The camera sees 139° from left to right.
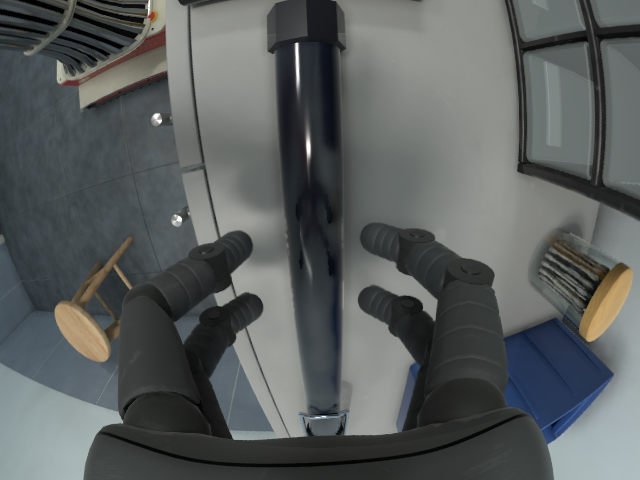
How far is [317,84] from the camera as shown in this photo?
0.357ft

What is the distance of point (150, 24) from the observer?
48.3cm

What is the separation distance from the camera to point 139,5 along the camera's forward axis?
43.4 centimetres

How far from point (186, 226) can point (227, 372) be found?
602 mm

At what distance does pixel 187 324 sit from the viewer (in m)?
1.12

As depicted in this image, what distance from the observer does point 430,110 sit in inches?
5.86

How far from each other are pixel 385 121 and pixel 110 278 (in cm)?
149.2

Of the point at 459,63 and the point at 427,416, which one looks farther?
the point at 459,63

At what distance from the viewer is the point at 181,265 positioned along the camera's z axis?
0.09 meters

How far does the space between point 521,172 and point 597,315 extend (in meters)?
0.13

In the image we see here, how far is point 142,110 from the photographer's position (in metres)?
0.79

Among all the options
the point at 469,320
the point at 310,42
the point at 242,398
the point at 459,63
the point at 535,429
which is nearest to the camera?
the point at 535,429

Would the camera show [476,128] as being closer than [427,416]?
No

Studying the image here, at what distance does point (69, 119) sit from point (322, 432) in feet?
4.88

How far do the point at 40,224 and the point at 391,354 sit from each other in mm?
1836

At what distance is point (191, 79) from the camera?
0.440 ft

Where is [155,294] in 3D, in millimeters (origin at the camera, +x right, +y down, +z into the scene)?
(-53, 18, 72)

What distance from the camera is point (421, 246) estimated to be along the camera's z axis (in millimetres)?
98

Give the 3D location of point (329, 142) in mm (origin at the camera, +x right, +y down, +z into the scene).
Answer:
(5, -47, 122)

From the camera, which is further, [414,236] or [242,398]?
[242,398]

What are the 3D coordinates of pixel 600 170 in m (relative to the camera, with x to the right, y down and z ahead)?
(0.164, -0.041, 0.088)

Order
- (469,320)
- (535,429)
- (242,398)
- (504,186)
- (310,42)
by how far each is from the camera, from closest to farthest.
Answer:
(535,429) → (469,320) → (310,42) → (504,186) → (242,398)

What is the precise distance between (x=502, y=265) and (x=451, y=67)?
6.80 inches
